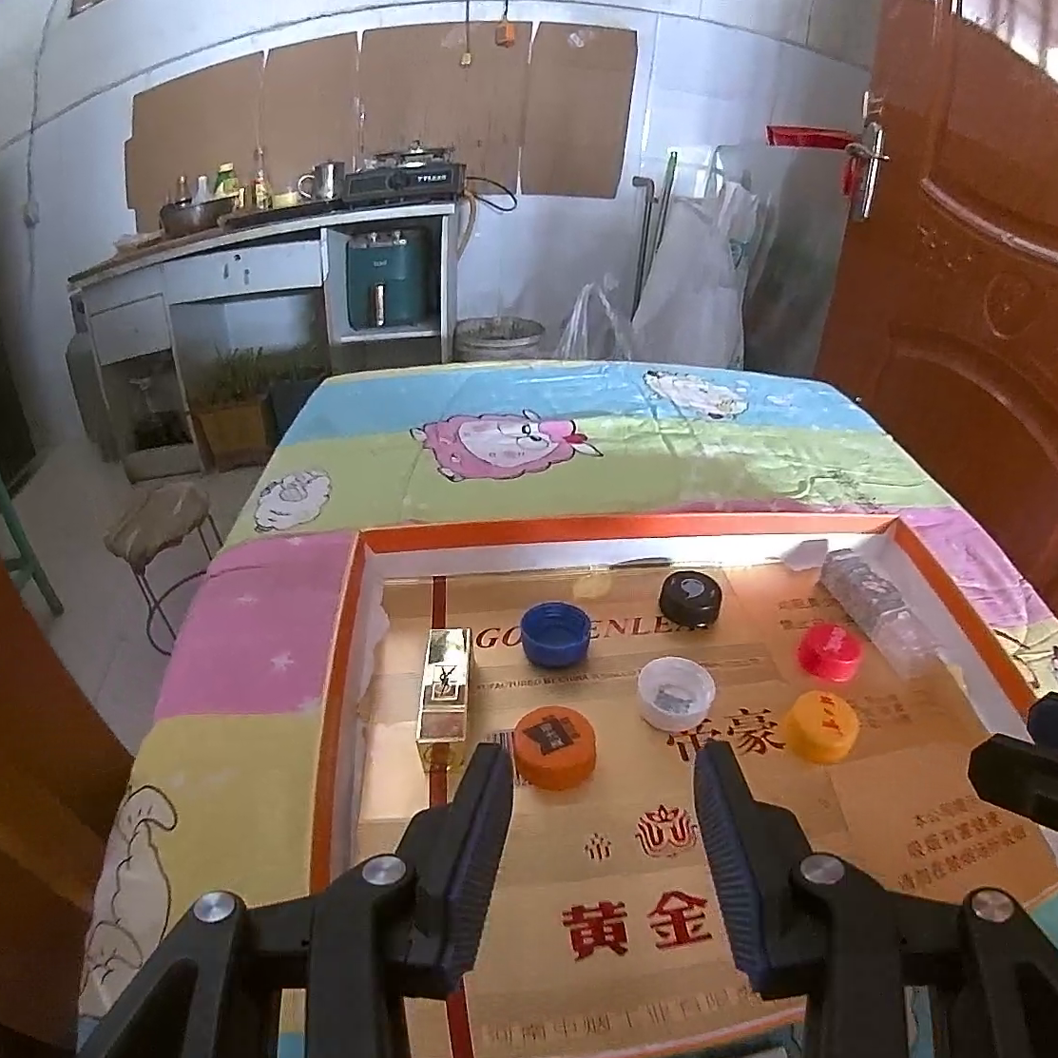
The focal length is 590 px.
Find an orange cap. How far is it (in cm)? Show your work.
Location: (552, 739)
Edge pixels: (554, 706), (554, 789)
Apparent size = 789 - 706 = 83 px
Real size ~ 3.0 cm
Distance = focal length * real size / apparent size = 590 * 3.0 / 83 = 21.3 cm
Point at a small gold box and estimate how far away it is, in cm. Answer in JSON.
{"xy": [447, 662], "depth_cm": 22.1}
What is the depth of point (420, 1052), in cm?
13.1
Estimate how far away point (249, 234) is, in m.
1.04
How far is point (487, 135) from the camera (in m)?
1.39
